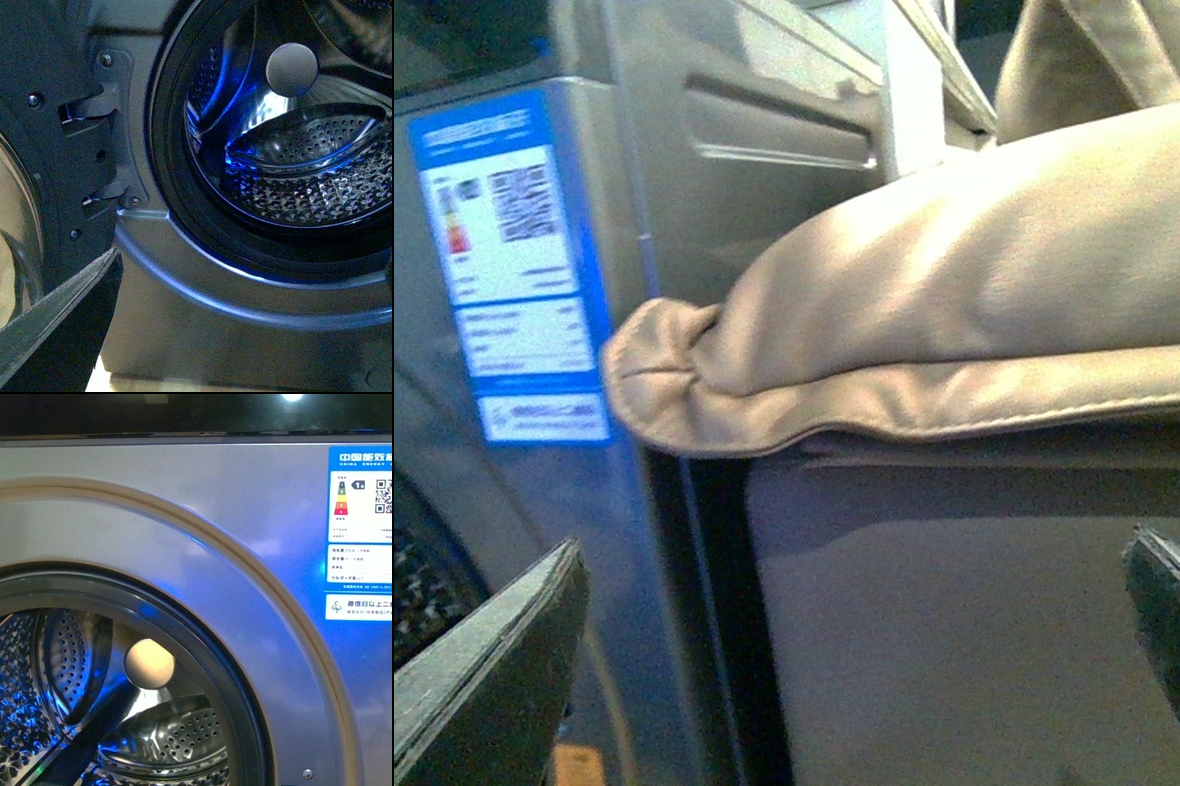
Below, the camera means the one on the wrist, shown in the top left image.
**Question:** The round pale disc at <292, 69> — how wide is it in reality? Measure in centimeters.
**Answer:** About 11.4 centimeters across.

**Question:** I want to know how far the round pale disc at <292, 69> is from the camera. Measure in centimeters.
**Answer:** It's 71.4 centimeters away.

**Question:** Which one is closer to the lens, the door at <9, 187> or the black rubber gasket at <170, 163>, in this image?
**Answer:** The door is closer to the camera.

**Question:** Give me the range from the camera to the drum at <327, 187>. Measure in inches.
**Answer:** 23.8 inches.

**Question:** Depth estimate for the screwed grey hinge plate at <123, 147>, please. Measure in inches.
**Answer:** Depth: 13.1 inches.

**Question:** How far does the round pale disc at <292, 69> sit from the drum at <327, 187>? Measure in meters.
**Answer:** My estimate is 0.288 meters.

